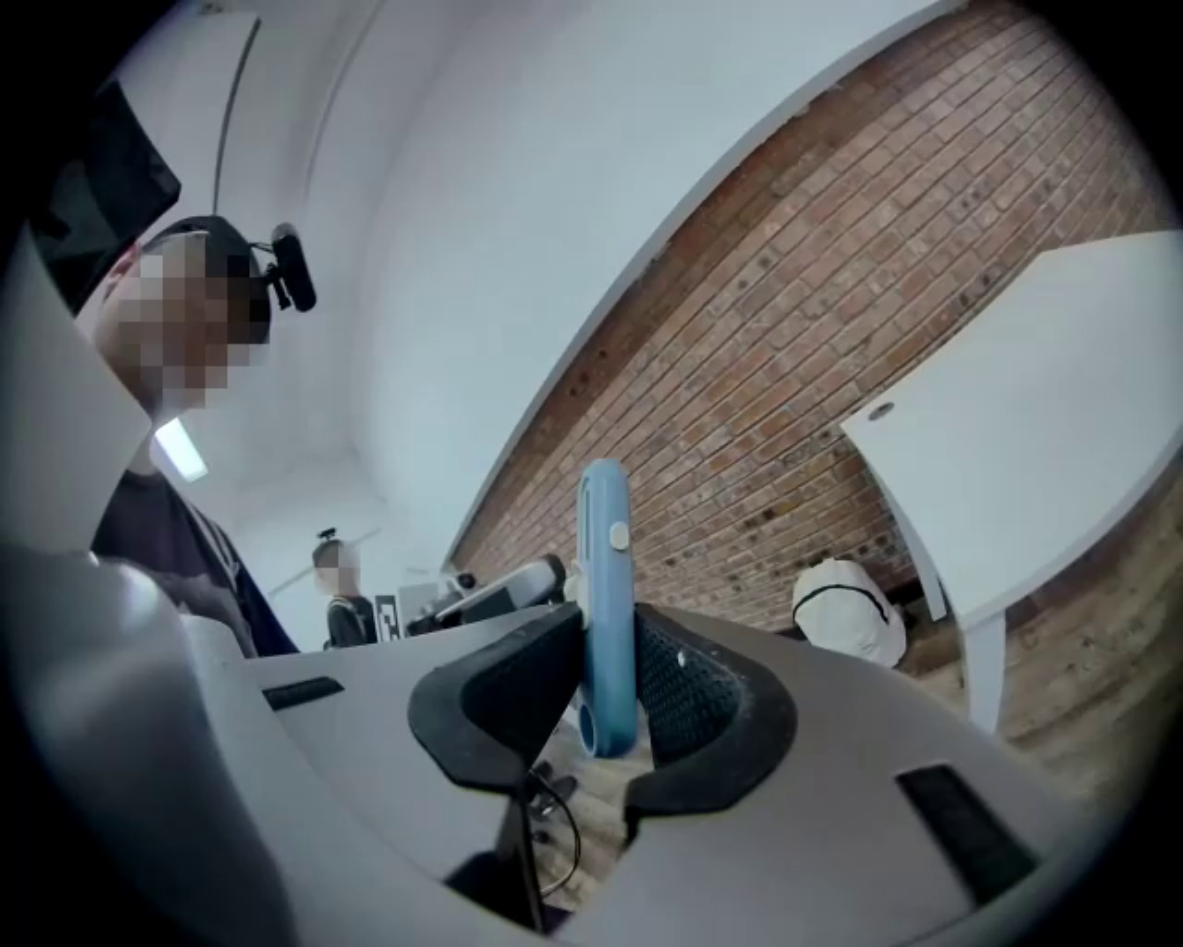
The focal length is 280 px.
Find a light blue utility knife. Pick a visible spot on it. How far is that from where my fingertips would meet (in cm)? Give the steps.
Where the fingertips would meet: at (583, 605), depth ≈ 10.7 cm
Light blue utility knife: at (605, 602), depth ≈ 10.1 cm
Ahead = object depth − fingertip depth = 10.1 − 10.7 = -0.6 cm
Right of the fingertips ≈ 0.9 cm
Down from the fingertips ≈ -0.4 cm
Straight-line distance = √(ahead² + right² + down²) = √((-0.6)² + 0.9² + (-0.4)²) = 1.2 cm
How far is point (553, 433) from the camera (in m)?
1.146
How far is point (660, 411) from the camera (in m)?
0.877
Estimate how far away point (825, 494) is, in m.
0.701
